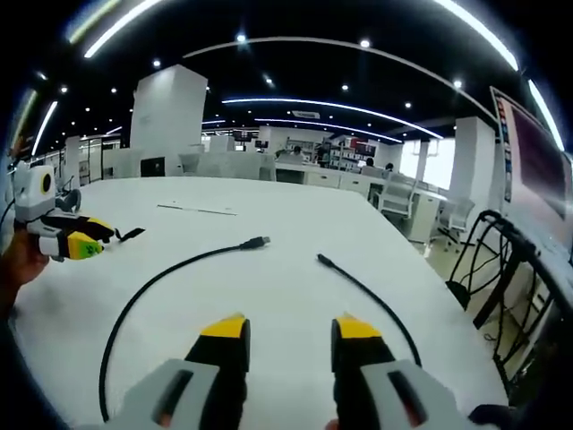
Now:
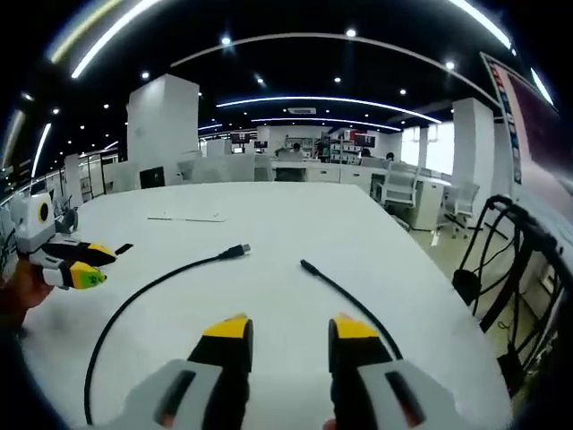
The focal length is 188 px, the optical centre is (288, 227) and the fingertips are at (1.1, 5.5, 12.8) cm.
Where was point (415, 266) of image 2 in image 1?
[415, 269]
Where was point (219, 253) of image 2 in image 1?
[240, 243]
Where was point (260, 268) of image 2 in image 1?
[277, 261]
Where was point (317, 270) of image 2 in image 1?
[333, 264]
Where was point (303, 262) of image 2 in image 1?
[320, 257]
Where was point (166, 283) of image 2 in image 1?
[185, 269]
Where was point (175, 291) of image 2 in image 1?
[194, 279]
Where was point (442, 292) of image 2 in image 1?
[438, 292]
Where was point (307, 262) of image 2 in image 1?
[324, 257]
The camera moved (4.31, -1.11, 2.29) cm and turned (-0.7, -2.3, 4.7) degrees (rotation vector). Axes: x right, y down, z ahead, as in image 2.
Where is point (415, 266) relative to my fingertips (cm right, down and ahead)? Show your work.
Same point in image 1: (415, 269)
Lens distortion: too large to triangulate
Depth ≈ 25.9 cm
Right of the camera ≈ 21.4 cm
Down from the camera ≈ 6.5 cm
Offset = (right, down, depth) − fingertips = (21.4, 6.5, 25.9) − (1.1, 5.5, 12.8) = (20.3, 1.0, 13.1) cm
Between the fingers? no
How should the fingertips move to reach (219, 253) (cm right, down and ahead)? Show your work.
Same point in image 1: (240, 243)
Lens distortion: too large to triangulate
Depth ≈ 28.6 cm
Right of the camera ≈ -11.0 cm
Down from the camera ≈ 4.2 cm
Offset = (right, down, depth) − fingertips = (-11.0, 4.2, 28.6) − (1.1, 5.5, 12.8) = (-12.1, -1.3, 15.8) cm
Between the fingers? no
